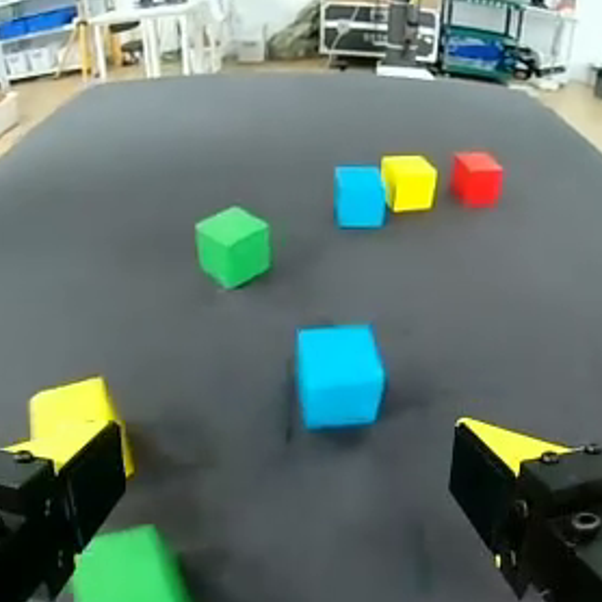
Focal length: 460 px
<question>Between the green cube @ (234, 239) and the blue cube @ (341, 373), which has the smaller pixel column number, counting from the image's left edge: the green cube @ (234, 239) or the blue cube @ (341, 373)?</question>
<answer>The green cube</answer>
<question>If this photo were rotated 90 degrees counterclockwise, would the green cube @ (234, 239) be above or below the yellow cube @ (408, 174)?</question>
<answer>Below</answer>
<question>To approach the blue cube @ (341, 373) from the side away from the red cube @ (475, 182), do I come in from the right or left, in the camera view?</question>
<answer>Left</answer>
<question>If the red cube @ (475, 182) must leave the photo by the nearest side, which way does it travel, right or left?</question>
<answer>Right</answer>
